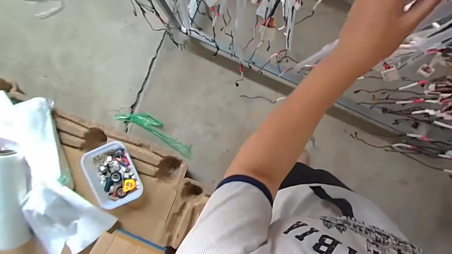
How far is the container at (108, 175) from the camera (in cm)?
126.6
